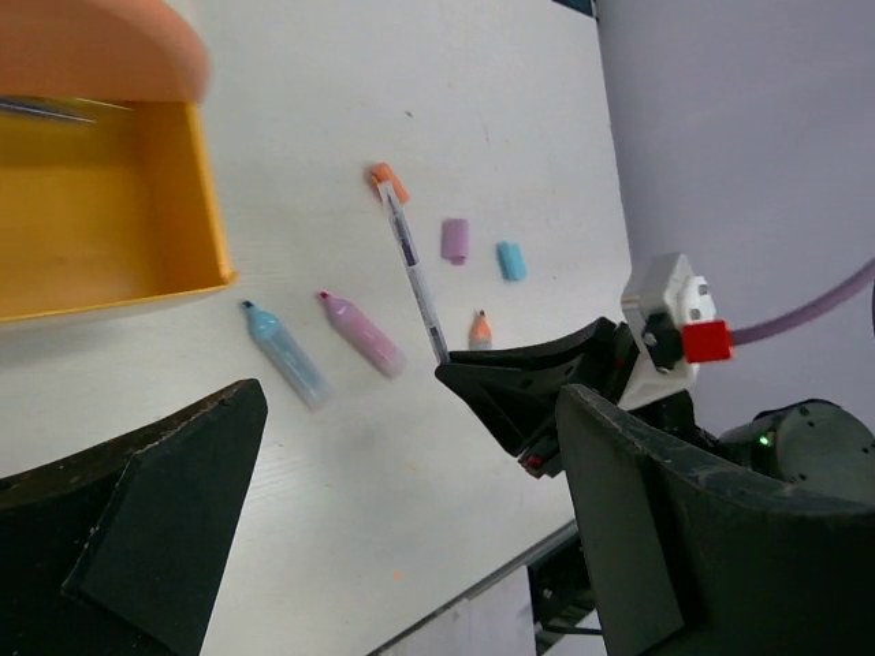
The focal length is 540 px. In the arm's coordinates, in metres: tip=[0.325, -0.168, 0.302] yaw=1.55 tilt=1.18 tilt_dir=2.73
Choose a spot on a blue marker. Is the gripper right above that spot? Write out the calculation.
Blue marker: at (268, 331)
Going straight down, the gripper lands at: (139, 400)
Gap right in the picture ≈ 0.083 m
Gap up in the picture ≈ 0.054 m
Picture right, in the arm's axes = (cos(yaw), sin(yaw)) = (cos(1.55), sin(1.55)) = (0.021, 1.000)
Picture up, in the arm's axes = (-sin(yaw), cos(yaw)) = (-1.000, 0.021)
Move = gap right × picture right + gap up × picture up = 0.083 × (0.021, 1.000) + 0.054 × (-1.000, 0.021) = (-0.052, 0.084) m
Target = tip + move = (0.325, -0.168) + (-0.052, 0.084) = (0.273, -0.084) m
Distance to move = √((-0.052)² + 0.084²) = 0.099 m
Lined up (within 0.02 m)? 0.099 ≥ 0.02, so no
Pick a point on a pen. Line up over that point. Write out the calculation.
Pen: at (387, 192)
Going straight down, the gripper lands at: (139, 400)
Gap right in the picture ≈ 0.193 m
Gap up in the picture ≈ 0.194 m
Picture right, in the arm's axes = (cos(yaw), sin(yaw)) = (cos(1.55), sin(1.55)) = (0.021, 1.000)
Picture up, in the arm's axes = (-sin(yaw), cos(yaw)) = (-1.000, 0.021)
Move = gap right × picture right + gap up × picture up = 0.193 × (0.021, 1.000) + 0.194 × (-1.000, 0.021) = (-0.190, 0.197) m
Target = tip + move = (0.325, -0.168) + (-0.190, 0.197) = (0.135, 0.029) m
Distance to move = √((-0.190)² + 0.197²) = 0.274 m
Lined up before moving (within 0.02 m)? 0.274 ≥ 0.02, so no
